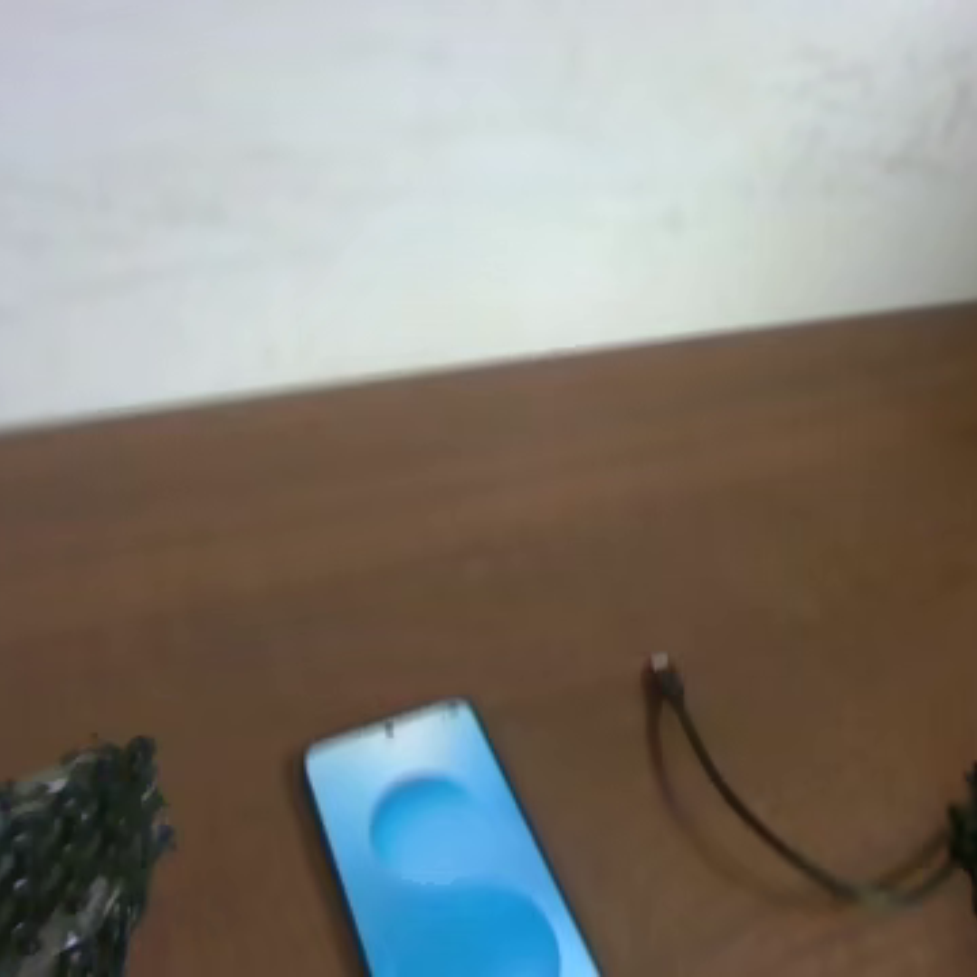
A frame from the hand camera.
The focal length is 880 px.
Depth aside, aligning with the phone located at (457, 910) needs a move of 0.04 meters to the left and 0.20 meters down.
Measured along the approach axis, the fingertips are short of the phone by 0.15 meters.
